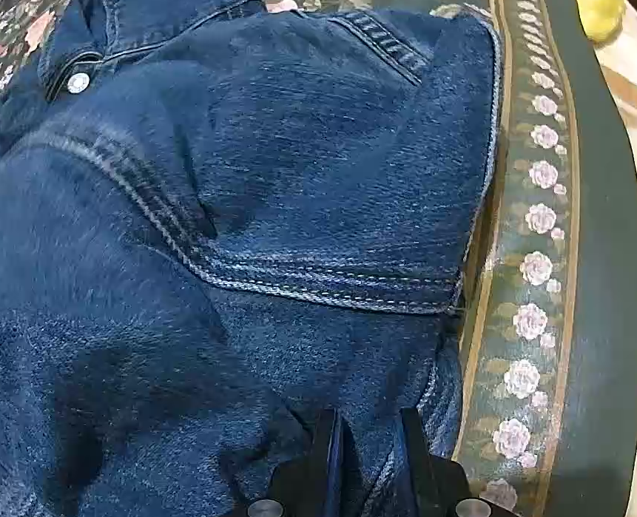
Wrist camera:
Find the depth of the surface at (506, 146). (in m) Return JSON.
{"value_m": 0.161}
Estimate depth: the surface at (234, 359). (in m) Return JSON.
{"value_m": 0.114}
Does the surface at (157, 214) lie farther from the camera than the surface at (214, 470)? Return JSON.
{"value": true}
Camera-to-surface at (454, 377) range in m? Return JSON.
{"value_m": 0.126}
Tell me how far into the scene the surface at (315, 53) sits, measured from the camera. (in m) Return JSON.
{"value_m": 0.170}
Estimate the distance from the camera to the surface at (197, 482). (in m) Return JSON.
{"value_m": 0.097}
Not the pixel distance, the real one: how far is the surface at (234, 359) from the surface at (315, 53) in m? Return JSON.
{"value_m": 0.124}
